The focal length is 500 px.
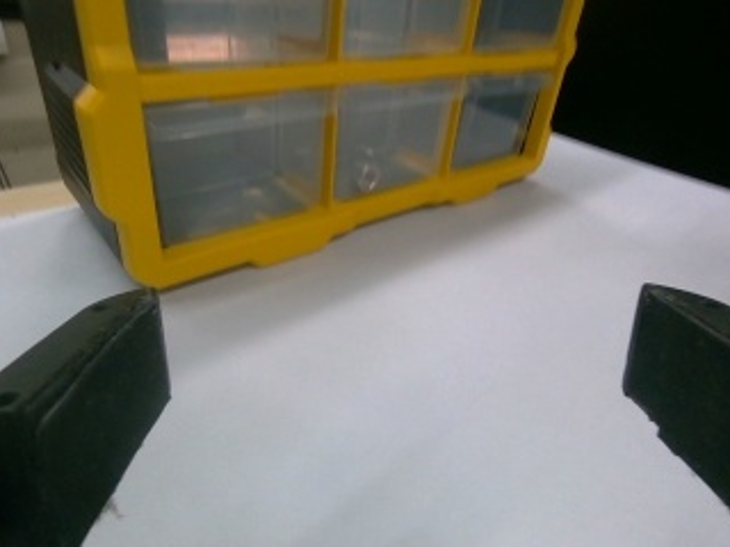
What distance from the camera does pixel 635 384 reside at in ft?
0.301

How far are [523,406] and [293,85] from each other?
0.208 meters

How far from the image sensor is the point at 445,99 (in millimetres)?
356

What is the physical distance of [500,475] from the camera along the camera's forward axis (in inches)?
8.06

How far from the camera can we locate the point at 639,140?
0.818 m

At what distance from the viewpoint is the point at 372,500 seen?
0.187 metres

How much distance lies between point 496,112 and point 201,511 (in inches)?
14.73

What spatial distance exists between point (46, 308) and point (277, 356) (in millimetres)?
128

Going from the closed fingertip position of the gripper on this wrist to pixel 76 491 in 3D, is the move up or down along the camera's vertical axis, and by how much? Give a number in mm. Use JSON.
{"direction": "down", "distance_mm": 22}

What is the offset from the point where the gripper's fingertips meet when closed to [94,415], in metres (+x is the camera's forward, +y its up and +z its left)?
(-0.046, -0.013, 0.044)

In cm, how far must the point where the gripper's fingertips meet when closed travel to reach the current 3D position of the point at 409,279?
20.9

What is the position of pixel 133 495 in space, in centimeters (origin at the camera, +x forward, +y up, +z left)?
(17.6, -8.1, 8.5)

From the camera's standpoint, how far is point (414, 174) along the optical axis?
0.389 metres

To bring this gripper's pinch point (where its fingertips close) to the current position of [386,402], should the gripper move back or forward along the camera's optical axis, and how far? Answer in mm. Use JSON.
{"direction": "forward", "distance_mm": 117}

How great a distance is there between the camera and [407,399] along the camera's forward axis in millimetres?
232

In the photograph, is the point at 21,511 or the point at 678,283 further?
the point at 678,283

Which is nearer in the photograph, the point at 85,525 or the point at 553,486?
the point at 85,525

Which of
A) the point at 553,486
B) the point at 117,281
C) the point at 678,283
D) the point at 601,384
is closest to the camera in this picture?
the point at 553,486

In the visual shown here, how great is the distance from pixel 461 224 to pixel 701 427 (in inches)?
12.73

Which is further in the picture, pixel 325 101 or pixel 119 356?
pixel 325 101

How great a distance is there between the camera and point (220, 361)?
0.239 m

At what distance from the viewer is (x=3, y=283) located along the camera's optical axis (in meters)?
0.268

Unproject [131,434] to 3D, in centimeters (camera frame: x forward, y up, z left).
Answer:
(7.7, -2.6, 3.7)

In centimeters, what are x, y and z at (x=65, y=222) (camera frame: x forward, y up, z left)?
(33.3, 3.6, 20.9)

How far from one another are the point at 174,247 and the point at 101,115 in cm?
8.4

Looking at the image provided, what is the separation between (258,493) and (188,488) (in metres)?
0.026

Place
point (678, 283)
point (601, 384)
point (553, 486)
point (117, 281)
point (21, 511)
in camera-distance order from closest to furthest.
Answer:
1. point (21, 511)
2. point (553, 486)
3. point (601, 384)
4. point (117, 281)
5. point (678, 283)
